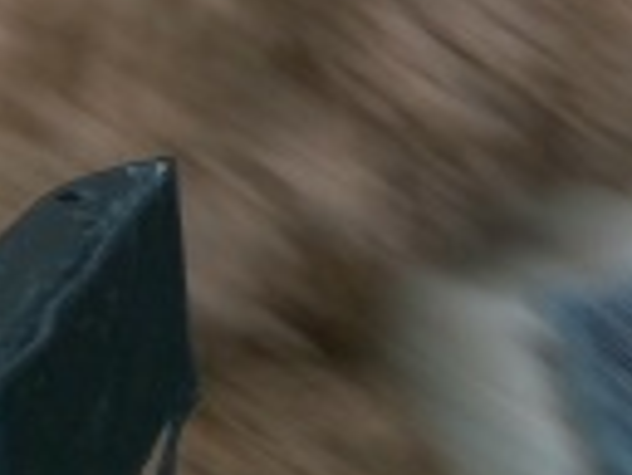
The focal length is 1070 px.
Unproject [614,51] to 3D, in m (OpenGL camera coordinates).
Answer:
(0.057, 0.035, -0.195)

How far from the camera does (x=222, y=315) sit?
0.19m

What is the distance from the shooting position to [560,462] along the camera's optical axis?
0.21 metres

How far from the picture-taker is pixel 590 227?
0.754 ft

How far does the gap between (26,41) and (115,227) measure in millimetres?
96

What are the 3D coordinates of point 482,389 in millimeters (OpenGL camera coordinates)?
(35, -31, -221)

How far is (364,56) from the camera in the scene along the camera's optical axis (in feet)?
0.63

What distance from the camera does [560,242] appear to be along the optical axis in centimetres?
23.0

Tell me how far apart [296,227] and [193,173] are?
2.0 centimetres

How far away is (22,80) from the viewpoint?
174mm

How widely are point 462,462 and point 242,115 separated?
84 millimetres

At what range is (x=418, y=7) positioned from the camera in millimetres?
192

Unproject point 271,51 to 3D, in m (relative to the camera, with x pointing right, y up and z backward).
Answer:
(-0.007, 0.032, -0.185)

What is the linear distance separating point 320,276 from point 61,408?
0.12 m

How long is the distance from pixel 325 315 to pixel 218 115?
41mm

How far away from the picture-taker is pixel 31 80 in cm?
17.4

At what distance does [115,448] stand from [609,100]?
0.455ft

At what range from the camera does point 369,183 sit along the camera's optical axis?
191 millimetres
